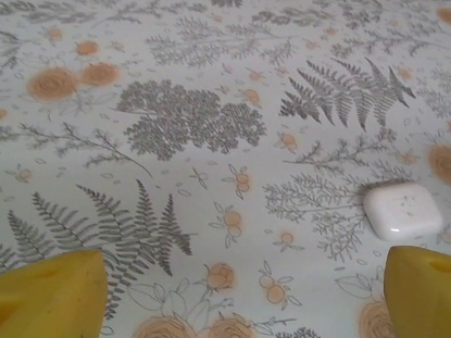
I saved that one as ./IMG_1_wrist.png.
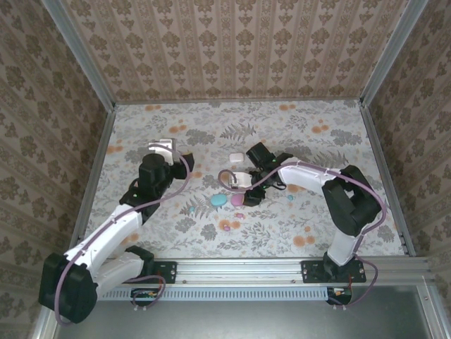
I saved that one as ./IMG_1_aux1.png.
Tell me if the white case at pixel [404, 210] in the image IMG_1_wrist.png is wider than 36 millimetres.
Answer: Yes.
